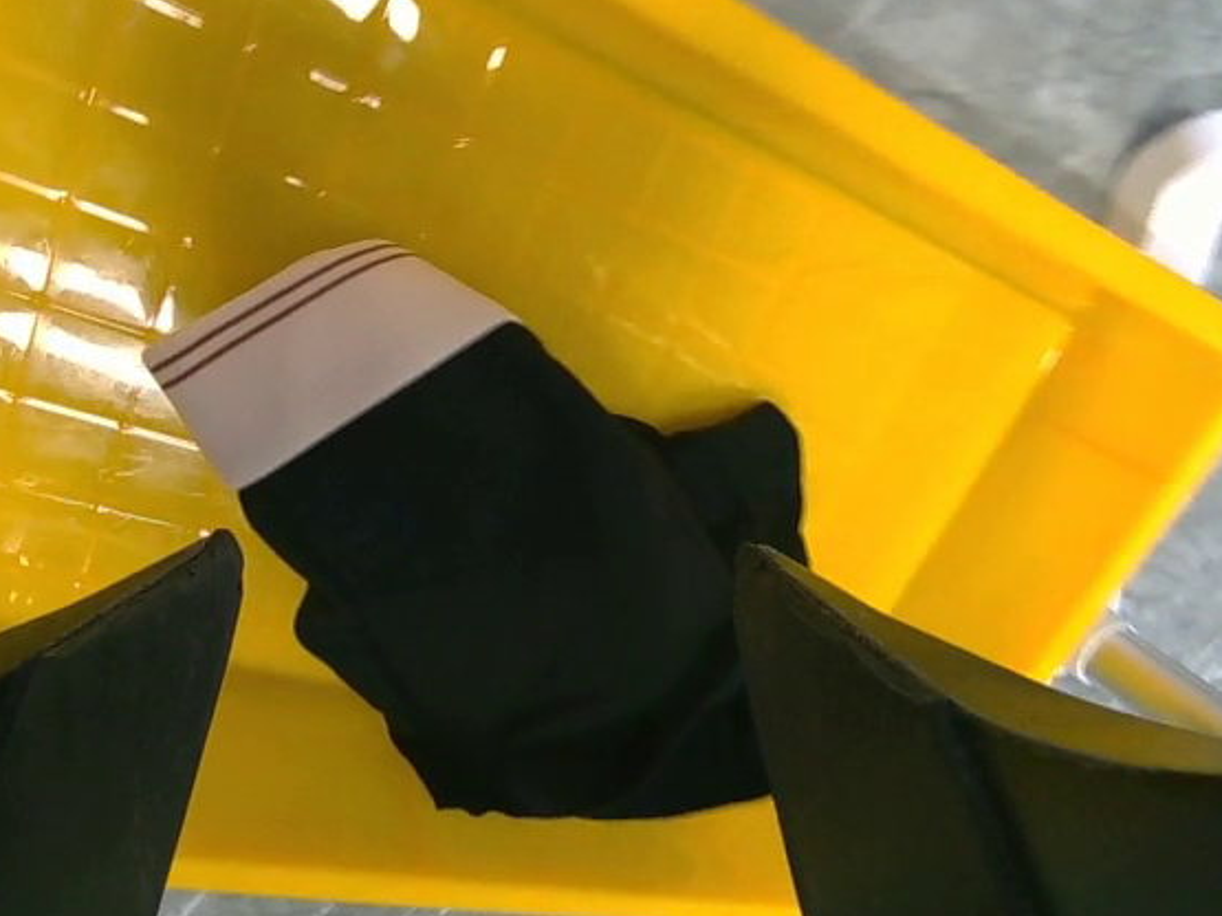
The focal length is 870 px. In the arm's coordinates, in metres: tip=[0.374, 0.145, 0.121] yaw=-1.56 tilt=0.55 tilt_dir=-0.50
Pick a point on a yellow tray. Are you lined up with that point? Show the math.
Yellow tray: at (93, 124)
Where the gripper would land: (429, 445)
Error right in the picture ≈ -0.066 m
Error up in the picture ≈ 0.067 m
Picture right, in the arm's axes = (cos(yaw), sin(yaw)) = (cos(-1.56), sin(-1.56)) = (0.011, -1.000)
Picture up, in the arm's axes = (-sin(yaw), cos(yaw)) = (1.000, 0.011)
Move = error right × picture right + error up × picture up = -0.066 × (0.011, -1.000) + 0.067 × (1.000, 0.011) = (0.066, 0.067) m
Goal = tip + move = (0.374, 0.145) + (0.066, 0.067) = (0.440, 0.212) m
Length of the move = √(0.066² + 0.067²) = 0.094 m
Lined up (within 0.02 m)? 0.094 ≥ 0.02, so no
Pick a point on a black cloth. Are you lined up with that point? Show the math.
Black cloth: at (509, 549)
Where the gripper would land: (429, 445)
Error right in the picture ≈ 0.020 m
Error up in the picture ≈ -0.032 m
Picture right, in the arm's axes = (cos(yaw), sin(yaw)) = (cos(-1.56), sin(-1.56)) = (0.011, -1.000)
Picture up, in the arm's axes = (-sin(yaw), cos(yaw)) = (1.000, 0.011)
Move = error right × picture right + error up × picture up = 0.020 × (0.011, -1.000) + (-0.032) × (1.000, 0.011) = (-0.032, -0.020) m
Goal = tip + move = (0.374, 0.145) + (-0.032, -0.020) = (0.342, 0.125) m
Length of the move = √((-0.032)² + (-0.020)²) = 0.038 m
Lined up (within 0.02 m)? 0.038 ≥ 0.02, so no
